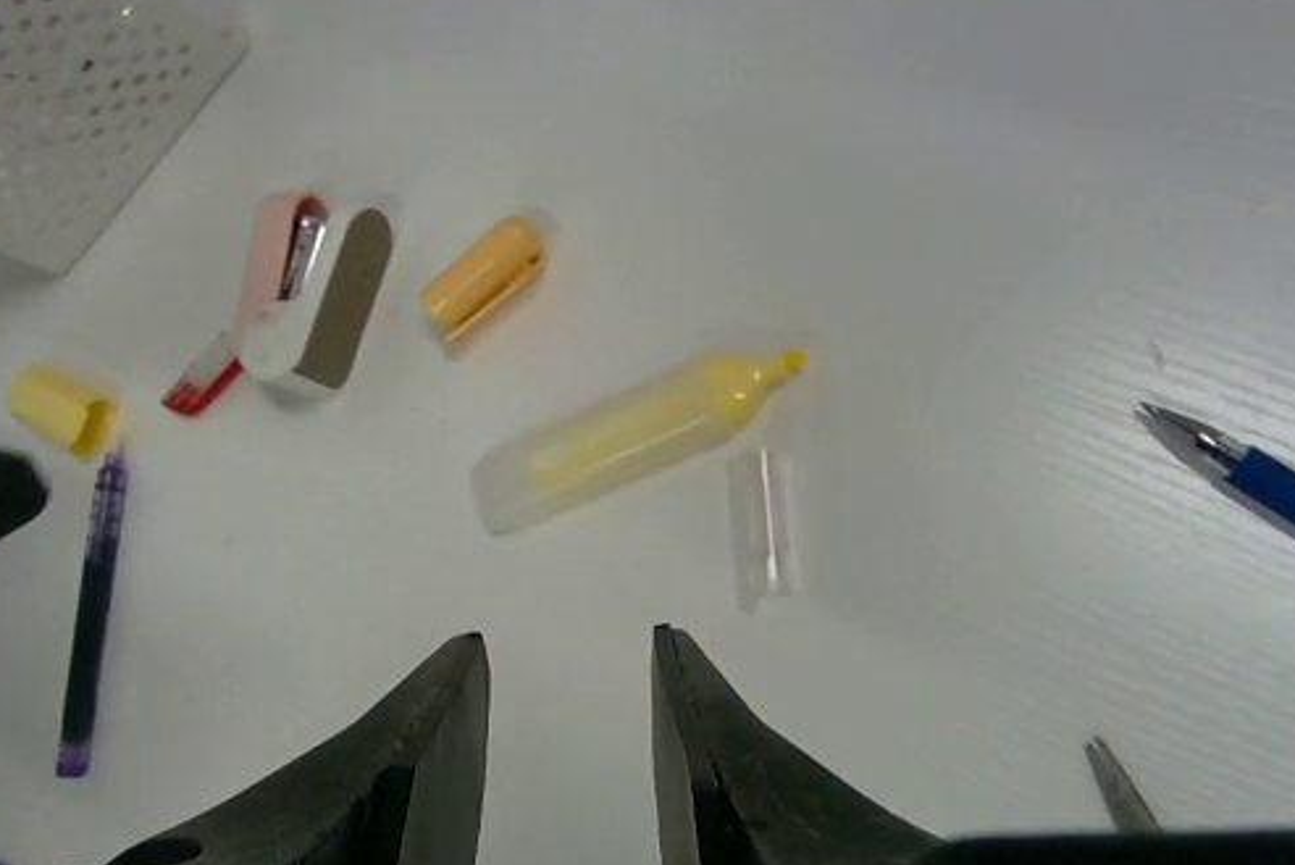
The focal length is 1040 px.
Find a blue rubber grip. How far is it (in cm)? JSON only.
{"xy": [1262, 474], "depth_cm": 24.4}
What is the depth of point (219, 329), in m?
0.368
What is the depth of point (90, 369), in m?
0.387
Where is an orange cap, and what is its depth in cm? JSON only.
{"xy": [503, 264], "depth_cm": 31.0}
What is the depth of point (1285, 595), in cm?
24.3
